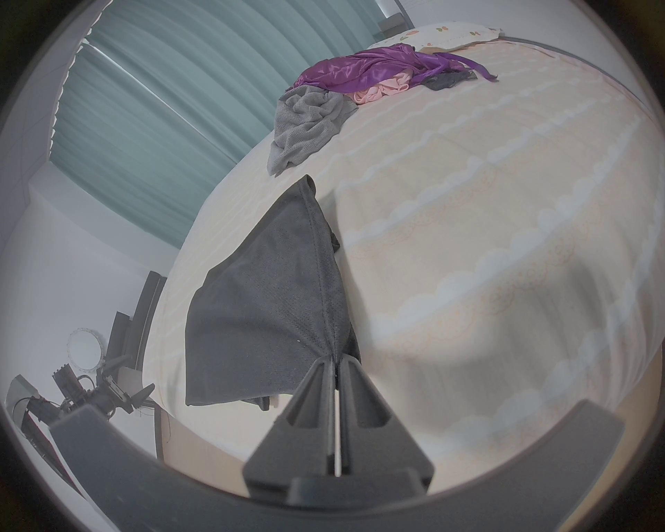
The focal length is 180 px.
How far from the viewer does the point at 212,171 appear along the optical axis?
4.552 ft

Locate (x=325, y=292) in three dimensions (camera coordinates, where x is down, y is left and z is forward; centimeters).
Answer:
(1.8, 0.5, 12.5)

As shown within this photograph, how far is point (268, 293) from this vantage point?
15.4 cm

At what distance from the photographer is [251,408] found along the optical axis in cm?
12.6

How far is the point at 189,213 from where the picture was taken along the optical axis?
170.1 cm

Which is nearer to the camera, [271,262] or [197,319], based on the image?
[271,262]

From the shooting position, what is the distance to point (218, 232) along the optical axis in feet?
1.476

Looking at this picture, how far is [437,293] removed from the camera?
99 mm

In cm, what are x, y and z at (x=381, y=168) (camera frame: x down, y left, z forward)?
(-10.9, -5.4, 18.1)

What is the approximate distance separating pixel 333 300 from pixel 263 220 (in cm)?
14.1

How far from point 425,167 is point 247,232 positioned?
29.8 cm

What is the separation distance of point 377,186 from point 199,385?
12.15 inches

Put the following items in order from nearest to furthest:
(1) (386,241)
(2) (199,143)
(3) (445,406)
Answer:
(3) (445,406) → (1) (386,241) → (2) (199,143)

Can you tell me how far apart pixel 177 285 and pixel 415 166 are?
793 millimetres

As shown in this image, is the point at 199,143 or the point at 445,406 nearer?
the point at 445,406

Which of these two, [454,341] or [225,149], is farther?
[225,149]

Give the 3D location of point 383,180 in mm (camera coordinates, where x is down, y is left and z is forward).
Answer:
(-89, -53, 170)

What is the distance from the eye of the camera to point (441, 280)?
0.102 metres

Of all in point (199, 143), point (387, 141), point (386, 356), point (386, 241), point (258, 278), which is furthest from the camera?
point (199, 143)

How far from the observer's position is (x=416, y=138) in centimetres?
17.1

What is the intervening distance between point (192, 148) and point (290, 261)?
1.882 m

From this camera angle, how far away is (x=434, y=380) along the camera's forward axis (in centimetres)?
7.9
